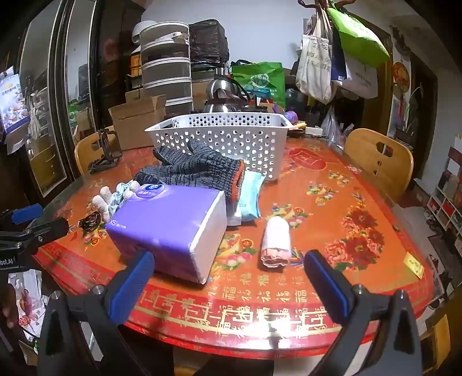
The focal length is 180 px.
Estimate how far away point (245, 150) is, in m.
0.319
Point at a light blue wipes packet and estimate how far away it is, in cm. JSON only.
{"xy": [251, 197], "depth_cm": 26.8}
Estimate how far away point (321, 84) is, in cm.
69.6
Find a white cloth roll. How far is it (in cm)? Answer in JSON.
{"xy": [276, 243], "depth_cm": 19.8}
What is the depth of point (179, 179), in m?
0.267
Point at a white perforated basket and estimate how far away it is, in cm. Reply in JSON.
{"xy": [219, 136], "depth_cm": 30.6}
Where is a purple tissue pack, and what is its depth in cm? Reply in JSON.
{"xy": [170, 223], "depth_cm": 16.3}
